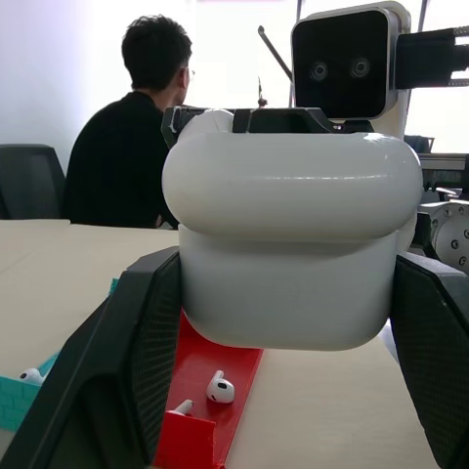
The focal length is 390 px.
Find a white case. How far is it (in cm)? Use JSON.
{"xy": [292, 255], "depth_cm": 8.3}
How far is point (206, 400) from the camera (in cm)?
27.1
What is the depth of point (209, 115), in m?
0.11
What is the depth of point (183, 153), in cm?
8.0
